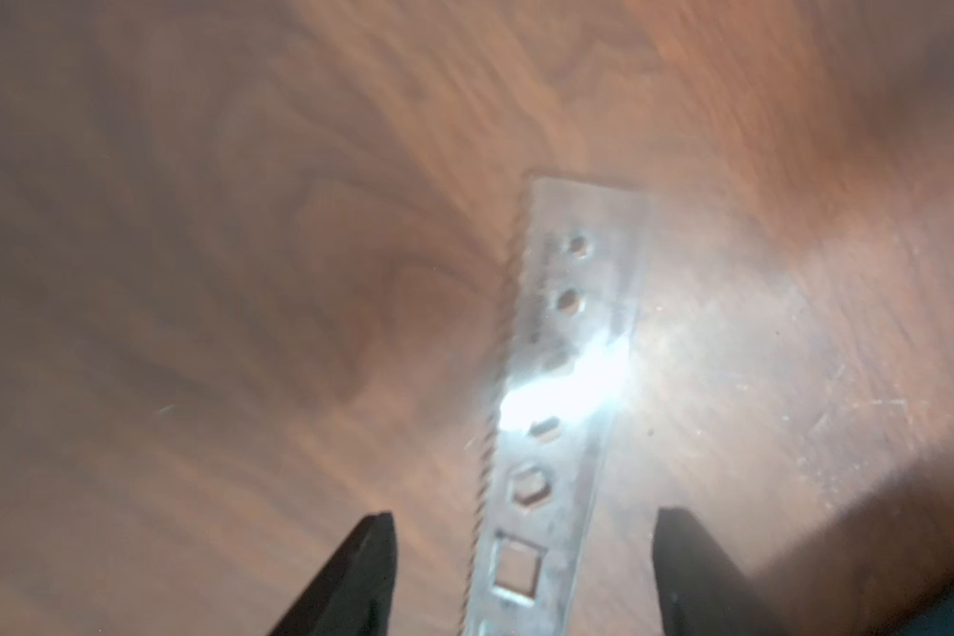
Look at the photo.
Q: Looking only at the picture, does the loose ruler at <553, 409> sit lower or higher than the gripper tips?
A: higher
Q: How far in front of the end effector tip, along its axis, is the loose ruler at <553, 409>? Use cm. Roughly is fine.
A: around 4 cm
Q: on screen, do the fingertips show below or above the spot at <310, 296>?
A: below
